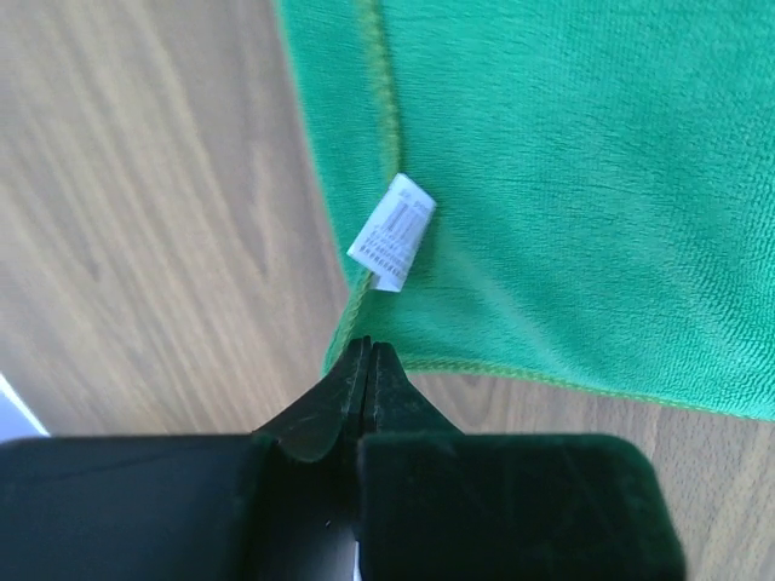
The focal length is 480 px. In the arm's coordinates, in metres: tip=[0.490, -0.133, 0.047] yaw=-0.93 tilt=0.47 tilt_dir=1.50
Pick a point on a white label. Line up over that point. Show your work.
White label: pixel (385, 245)
Spot straight below the gripper: (391, 319)
Gap right in the picture ≈ 0.003 m
Gap up in the picture ≈ 0.034 m
Picture right, in the arm's axes = (cos(yaw), sin(yaw)) = (cos(-0.93), sin(-0.93)) = (0.598, -0.802)
Picture up, in the arm's axes = (-sin(yaw), cos(yaw)) = (0.802, 0.598)
Move = gap right · picture right + gap up · picture up = 0.003 · (0.598, -0.802) + 0.034 · (0.802, 0.598) = (0.029, 0.018) m
Target = tip + move = (0.490, -0.133) + (0.029, 0.018) = (0.519, -0.115) m
Distance to move = √(0.029² + 0.018²) = 0.034 m
Lined up before the move (within 0.02 m)? 0.034 ≥ 0.02, so no
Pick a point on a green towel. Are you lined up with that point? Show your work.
Green towel: pixel (587, 142)
Spot straight below the gripper: (391, 319)
Gap right in the picture ≈ 0.051 m
Gap up in the picture ≈ 0.063 m
Picture right, in the arm's axes = (cos(yaw), sin(yaw)) = (cos(-0.93), sin(-0.93)) = (0.598, -0.802)
Picture up, in the arm's axes = (-sin(yaw), cos(yaw)) = (0.802, 0.598)
Move = gap right · picture right + gap up · picture up = 0.051 · (0.598, -0.802) + 0.063 · (0.802, 0.598) = (0.081, -0.003) m
Target = tip + move = (0.490, -0.133) + (0.081, -0.003) = (0.571, -0.136) m
Distance to move = √(0.081² + (-0.003)²) = 0.081 m
Lined up (within 0.02 m)? 0.081 ≥ 0.02, so no
